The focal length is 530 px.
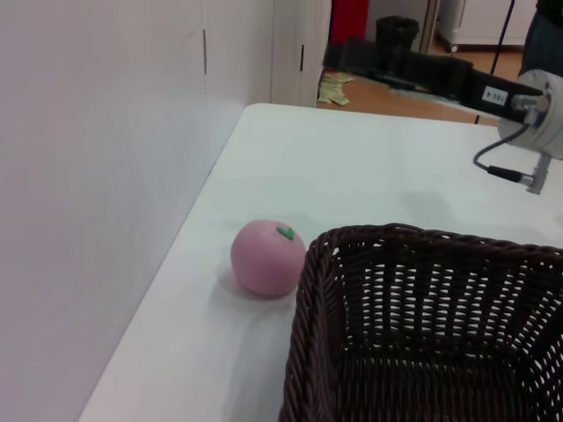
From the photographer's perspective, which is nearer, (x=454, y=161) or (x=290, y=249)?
(x=290, y=249)

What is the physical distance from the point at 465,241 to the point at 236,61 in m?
0.411

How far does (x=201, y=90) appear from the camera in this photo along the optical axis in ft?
1.703

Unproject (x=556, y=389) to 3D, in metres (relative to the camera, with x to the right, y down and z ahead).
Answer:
(0.181, 0.114, 0.348)

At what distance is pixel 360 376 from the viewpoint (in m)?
0.364

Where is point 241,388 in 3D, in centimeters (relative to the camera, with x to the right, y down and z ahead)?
(-2.3, 12.0, 36.9)

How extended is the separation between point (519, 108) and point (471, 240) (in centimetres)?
11.3

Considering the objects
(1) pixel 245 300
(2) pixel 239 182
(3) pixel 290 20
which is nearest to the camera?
(1) pixel 245 300

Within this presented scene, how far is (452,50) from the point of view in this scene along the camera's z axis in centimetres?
291.6

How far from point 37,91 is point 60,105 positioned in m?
0.021

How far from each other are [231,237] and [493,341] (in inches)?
9.47

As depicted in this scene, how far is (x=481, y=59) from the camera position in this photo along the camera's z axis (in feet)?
9.214

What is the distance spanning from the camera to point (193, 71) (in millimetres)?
484

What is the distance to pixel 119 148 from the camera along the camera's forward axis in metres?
0.345

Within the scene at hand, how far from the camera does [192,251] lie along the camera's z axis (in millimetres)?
484

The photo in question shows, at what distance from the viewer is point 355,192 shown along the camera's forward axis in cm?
58.6

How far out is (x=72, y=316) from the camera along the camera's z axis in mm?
311

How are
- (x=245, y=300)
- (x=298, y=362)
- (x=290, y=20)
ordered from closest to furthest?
1. (x=298, y=362)
2. (x=245, y=300)
3. (x=290, y=20)

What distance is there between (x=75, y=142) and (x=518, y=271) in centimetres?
28.3

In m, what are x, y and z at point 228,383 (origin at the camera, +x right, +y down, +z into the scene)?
(-0.033, 0.118, 0.371)

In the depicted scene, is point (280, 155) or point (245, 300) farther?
point (280, 155)

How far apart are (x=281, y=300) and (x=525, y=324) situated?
179 mm

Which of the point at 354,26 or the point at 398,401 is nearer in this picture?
the point at 398,401
